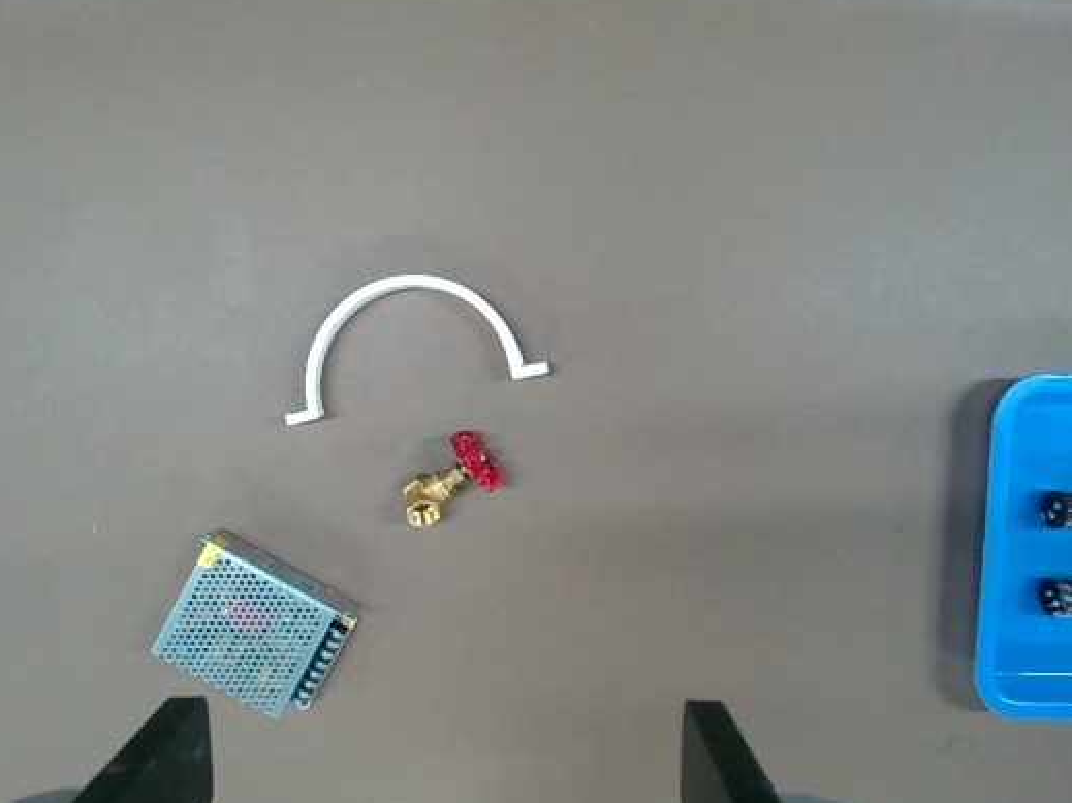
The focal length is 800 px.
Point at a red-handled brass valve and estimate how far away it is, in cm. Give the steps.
Position in the image: (428, 494)
Opposite edges: (406, 500), (489, 454)
Apparent size = √((489 − 406)² + (500 − 454)²) = 95 px
Real size ≈ 7.3 cm
Depth = focal length × real size ÷ apparent size = 800 × 7.3 ÷ 95 = 61.5 cm
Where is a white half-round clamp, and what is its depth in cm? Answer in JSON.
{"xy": [395, 283], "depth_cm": 59.8}
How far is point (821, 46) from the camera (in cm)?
58.9
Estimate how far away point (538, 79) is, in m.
0.593
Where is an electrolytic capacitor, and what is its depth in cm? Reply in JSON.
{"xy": [1064, 510], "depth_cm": 59.5}
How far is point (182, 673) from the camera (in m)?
0.642
